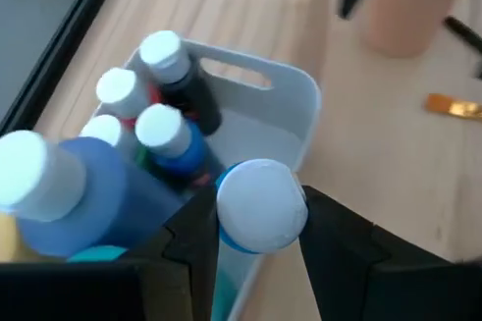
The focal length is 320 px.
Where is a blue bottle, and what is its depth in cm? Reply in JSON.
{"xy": [84, 199], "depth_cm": 11.7}
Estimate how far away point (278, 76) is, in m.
0.20
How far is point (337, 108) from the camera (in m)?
0.27
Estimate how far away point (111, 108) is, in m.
0.19
